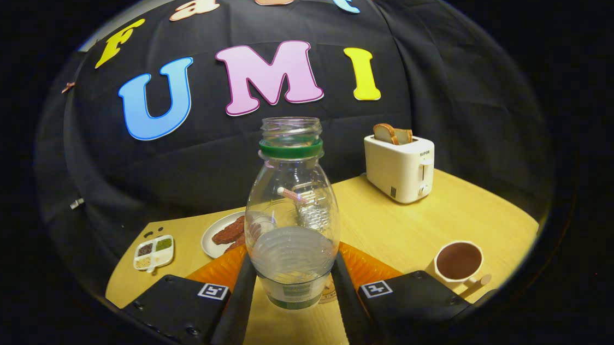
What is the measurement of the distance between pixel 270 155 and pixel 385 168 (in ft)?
1.446

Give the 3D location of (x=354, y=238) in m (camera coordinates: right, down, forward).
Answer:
(0.103, 0.162, 0.352)

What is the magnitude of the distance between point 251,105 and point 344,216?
1.572 ft

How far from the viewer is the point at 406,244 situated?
0.937ft

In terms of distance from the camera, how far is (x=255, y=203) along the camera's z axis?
91mm

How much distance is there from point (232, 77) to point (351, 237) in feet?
2.085

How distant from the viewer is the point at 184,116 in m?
0.457

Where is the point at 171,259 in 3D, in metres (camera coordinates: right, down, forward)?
(-0.330, 0.251, 0.296)

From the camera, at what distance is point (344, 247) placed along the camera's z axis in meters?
0.124

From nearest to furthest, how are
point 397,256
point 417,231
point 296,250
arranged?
1. point 296,250
2. point 397,256
3. point 417,231

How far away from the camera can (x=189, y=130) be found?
47.8 centimetres

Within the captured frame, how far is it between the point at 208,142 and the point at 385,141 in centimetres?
54.1

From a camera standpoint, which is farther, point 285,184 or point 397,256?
point 397,256

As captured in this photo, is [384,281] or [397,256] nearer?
[384,281]

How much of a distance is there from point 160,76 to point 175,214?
60.6 centimetres

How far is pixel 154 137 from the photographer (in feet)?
1.415

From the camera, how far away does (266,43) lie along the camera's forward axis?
48.1 cm

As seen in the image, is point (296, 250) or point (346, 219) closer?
point (296, 250)

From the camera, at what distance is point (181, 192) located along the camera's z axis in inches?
20.63

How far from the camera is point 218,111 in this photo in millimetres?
497

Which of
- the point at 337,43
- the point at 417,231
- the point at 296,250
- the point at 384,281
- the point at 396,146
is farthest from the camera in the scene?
the point at 337,43

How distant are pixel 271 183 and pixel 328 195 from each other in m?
0.032

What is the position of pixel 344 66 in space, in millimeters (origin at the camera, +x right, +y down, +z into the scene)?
(166, -511, 617)
